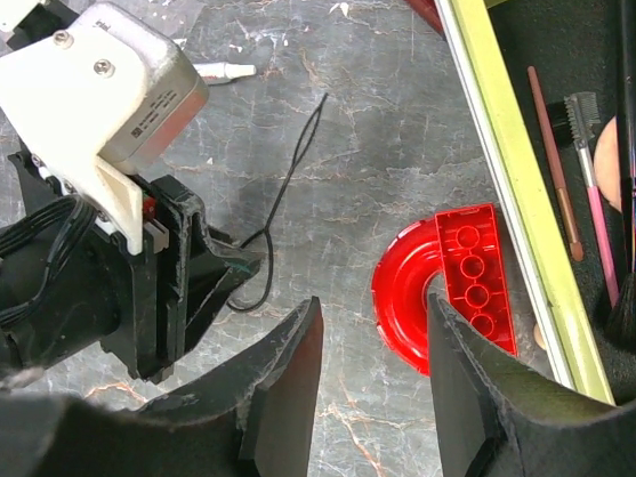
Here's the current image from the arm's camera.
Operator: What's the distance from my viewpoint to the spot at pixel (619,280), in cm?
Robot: 22.9 cm
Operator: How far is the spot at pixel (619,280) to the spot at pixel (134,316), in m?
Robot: 0.225 m
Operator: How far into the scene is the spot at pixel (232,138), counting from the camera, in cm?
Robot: 32.9 cm
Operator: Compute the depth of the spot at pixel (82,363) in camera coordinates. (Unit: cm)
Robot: 35.9 cm
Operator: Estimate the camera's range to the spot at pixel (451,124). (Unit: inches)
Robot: 11.2 in
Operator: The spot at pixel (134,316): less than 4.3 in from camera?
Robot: No
